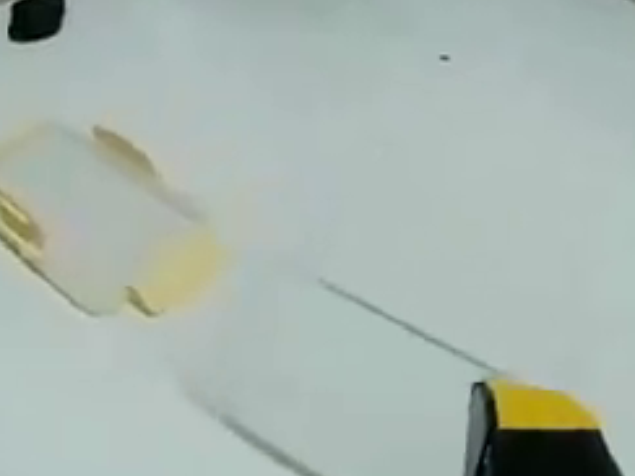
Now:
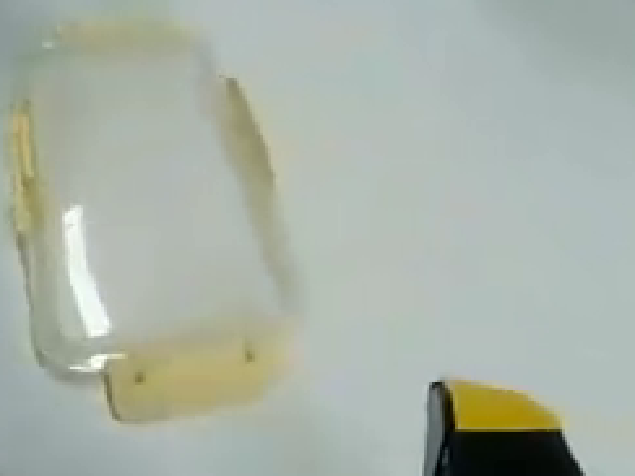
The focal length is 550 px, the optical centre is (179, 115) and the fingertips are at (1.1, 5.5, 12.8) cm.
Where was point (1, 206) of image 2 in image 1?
[8, 257]
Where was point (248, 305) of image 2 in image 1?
[181, 233]
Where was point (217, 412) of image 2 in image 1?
[201, 292]
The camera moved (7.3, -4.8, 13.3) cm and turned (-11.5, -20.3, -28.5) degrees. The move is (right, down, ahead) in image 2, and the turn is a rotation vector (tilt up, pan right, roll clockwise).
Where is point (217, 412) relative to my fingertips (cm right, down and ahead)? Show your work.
In image 1: (201, 292)
Lens distortion: too large to triangulate
Depth ≈ 18.1 cm
Right of the camera ≈ 1.4 cm
Down from the camera ≈ 10.9 cm
From the fingertips = (right, down, depth) - fingertips = (1.4, 10.9, 18.1) - (1.1, 5.5, 12.8) = (0.3, 5.4, 5.3) cm
Between the fingers? no
